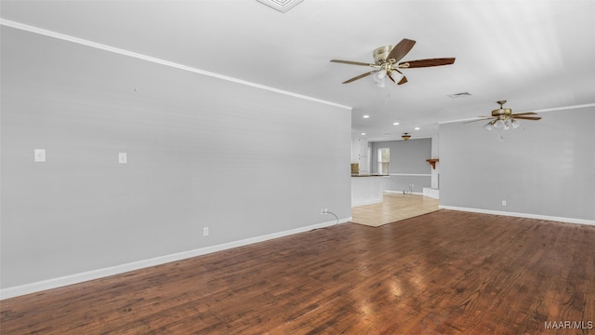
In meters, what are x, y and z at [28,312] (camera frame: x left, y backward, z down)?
(2.29, -2.25, 1.23)

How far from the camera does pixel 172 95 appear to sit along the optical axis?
3.42 m

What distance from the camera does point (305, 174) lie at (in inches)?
199

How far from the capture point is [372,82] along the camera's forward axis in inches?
162

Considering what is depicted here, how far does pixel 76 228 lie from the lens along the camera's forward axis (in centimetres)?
279

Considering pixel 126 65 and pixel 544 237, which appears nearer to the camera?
pixel 126 65

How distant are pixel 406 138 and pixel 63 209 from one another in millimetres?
10622

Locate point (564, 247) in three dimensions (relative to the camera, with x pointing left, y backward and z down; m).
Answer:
(-4.05, -3.99, 1.22)

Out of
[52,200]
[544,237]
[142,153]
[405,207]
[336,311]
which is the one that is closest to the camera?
[336,311]

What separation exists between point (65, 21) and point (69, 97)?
0.72 meters

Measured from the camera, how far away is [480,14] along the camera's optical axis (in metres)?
2.27

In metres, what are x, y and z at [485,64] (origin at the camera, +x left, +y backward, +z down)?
(-2.40, -3.36, -1.31)

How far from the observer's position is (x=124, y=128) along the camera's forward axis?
3.07m

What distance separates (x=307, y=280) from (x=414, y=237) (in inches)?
101

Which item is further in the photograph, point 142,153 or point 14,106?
point 142,153

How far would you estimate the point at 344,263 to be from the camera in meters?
3.37

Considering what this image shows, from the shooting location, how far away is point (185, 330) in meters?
1.99

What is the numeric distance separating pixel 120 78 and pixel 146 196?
1.41 m

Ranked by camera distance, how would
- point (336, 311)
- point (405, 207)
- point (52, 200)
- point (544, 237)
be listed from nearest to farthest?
point (336, 311)
point (52, 200)
point (544, 237)
point (405, 207)

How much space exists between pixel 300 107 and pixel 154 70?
2482mm

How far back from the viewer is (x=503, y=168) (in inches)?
263

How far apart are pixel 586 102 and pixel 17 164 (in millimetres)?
9142

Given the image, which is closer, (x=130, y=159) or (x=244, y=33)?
(x=244, y=33)
